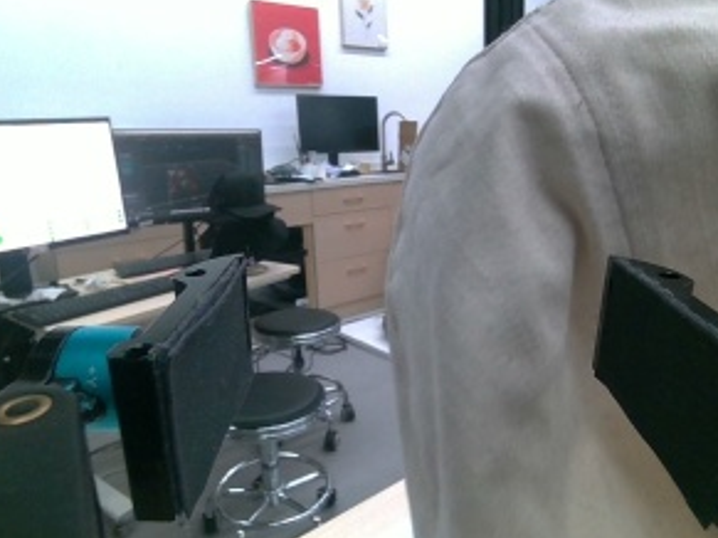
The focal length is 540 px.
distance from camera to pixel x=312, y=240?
3.078 metres, roughly.
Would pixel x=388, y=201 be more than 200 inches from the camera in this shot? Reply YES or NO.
NO
